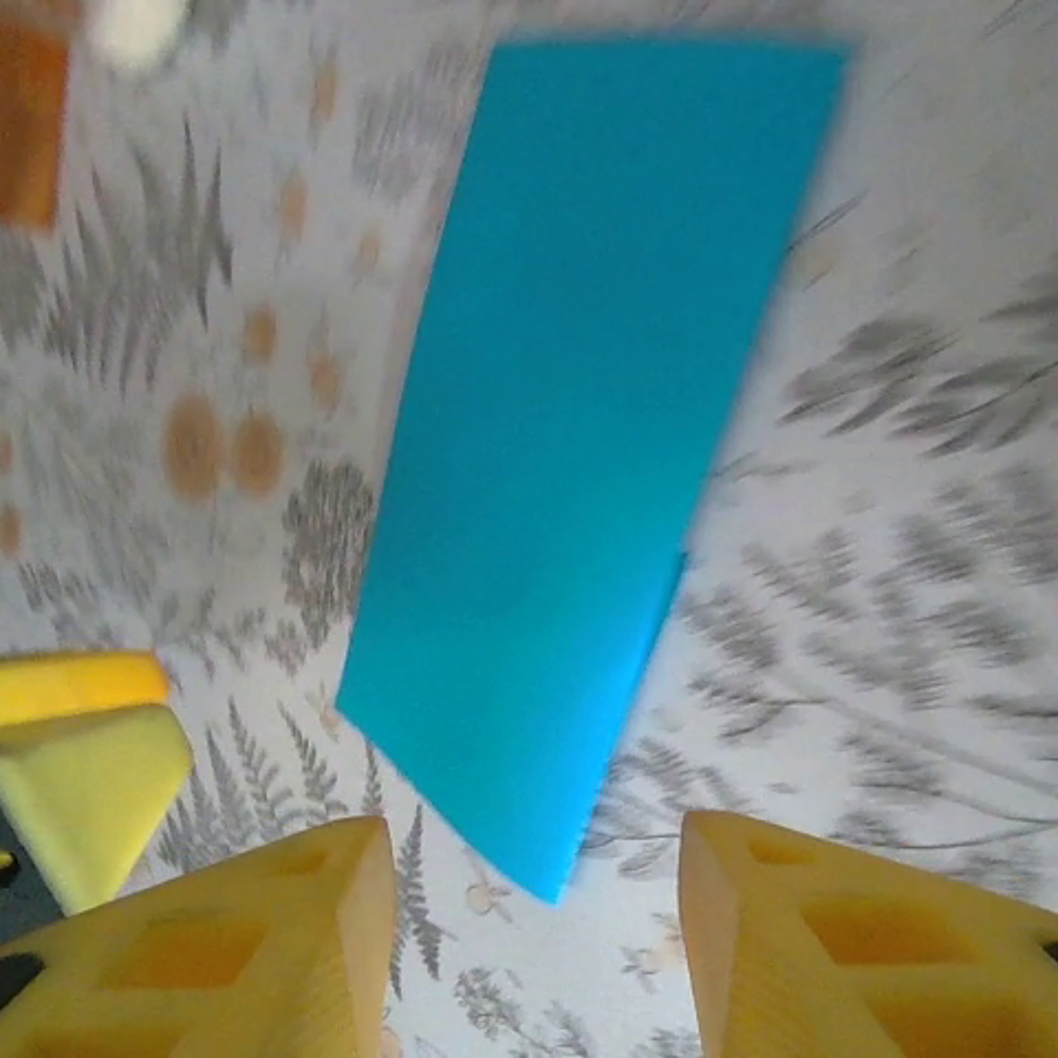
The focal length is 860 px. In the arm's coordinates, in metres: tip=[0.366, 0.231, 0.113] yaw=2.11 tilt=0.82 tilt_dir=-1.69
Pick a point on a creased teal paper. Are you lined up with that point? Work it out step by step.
Creased teal paper: at (635, 170)
Spot straight below the gripper: (850, 715)
Offset right in the picture ~ -0.042 m
Offset up in the picture ~ 0.118 m
Picture right, in the arm's axes = (cos(yaw), sin(yaw)) = (cos(2.11), sin(2.11)) = (-0.513, 0.858)
Picture up, in the arm's axes = (-sin(yaw), cos(yaw)) = (-0.858, -0.513)
Move = offset right * picture right + offset up * picture up = -0.042 * (-0.513, 0.858) + 0.118 * (-0.858, -0.513) = (-0.080, -0.097) m
New position = tip + move = (0.366, 0.231) + (-0.080, -0.097) = (0.286, 0.134) m
Length of the move = sqrt((-0.080)**2 + (-0.097)**2) = 0.126 m
Lined up (within 0.02 m)? 0.126 >= 0.02, so no
